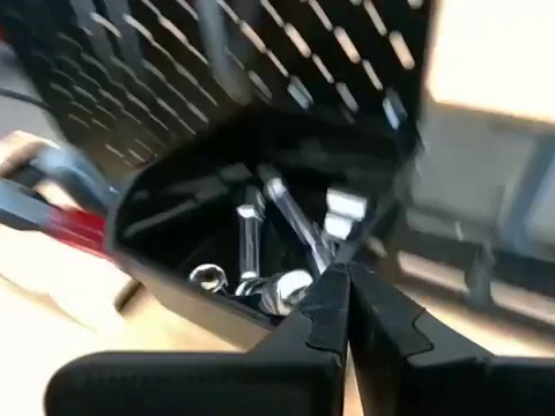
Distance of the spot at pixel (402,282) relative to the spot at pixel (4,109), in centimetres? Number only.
313.7
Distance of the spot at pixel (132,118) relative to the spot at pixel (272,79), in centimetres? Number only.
13.1
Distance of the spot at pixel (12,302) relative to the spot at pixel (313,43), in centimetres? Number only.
47.7
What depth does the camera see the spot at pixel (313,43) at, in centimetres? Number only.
17.7
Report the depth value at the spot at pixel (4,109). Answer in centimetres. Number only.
269.7
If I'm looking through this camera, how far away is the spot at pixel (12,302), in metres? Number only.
0.464
